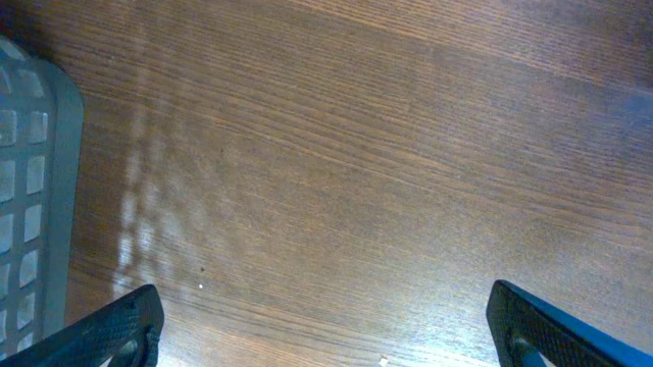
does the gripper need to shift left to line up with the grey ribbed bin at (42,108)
yes
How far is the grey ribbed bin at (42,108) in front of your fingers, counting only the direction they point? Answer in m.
0.154
